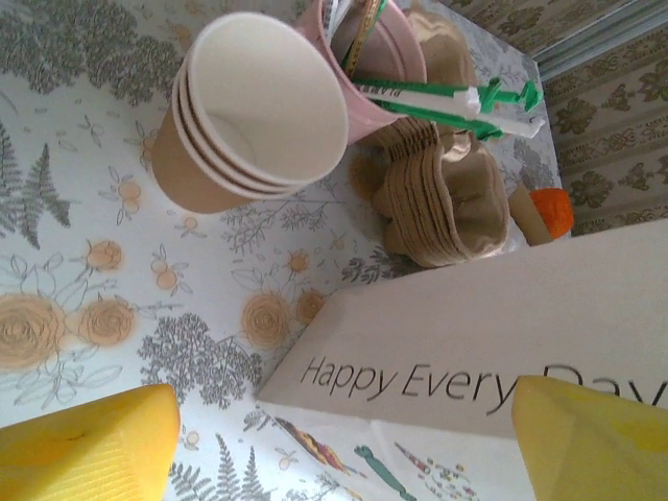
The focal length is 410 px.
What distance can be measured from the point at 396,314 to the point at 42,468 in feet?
0.700

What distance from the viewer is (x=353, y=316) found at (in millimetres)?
288

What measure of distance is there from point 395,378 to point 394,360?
0.013m

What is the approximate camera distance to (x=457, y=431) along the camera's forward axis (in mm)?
169

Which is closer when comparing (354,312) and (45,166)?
(45,166)

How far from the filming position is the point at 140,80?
0.904ft

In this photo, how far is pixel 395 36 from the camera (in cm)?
28.9

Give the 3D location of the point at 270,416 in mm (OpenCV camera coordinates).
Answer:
(-46, 115, 281)

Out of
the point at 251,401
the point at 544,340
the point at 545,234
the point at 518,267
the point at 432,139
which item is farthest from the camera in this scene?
the point at 545,234

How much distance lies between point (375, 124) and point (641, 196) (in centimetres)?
63.3

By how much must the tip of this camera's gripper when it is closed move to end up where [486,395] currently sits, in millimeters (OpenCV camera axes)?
(63, 28, 81)

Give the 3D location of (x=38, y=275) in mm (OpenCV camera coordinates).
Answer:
(-165, 13, 222)

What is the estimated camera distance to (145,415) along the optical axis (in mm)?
81

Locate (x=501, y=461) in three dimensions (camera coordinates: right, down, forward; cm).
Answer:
(6.4, 8.3, 15.8)

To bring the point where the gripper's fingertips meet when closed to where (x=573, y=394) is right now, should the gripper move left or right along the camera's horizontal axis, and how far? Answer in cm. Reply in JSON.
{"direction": "right", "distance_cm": 4.5}

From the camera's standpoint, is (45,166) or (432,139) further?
(432,139)

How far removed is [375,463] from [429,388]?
59 millimetres

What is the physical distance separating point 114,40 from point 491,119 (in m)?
0.249

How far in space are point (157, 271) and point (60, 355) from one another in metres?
0.070

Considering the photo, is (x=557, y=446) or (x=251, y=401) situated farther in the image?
(x=251, y=401)

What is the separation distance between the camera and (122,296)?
24.6 cm

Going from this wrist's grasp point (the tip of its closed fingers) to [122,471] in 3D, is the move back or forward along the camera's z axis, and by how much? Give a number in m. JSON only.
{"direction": "back", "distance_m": 0.021}

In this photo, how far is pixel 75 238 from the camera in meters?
0.236

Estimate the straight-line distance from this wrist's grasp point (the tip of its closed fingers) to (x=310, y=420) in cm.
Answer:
16.3

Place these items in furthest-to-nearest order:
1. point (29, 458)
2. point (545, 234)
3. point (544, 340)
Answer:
1. point (545, 234)
2. point (544, 340)
3. point (29, 458)

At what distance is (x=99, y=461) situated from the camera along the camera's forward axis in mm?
66

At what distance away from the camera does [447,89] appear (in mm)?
268
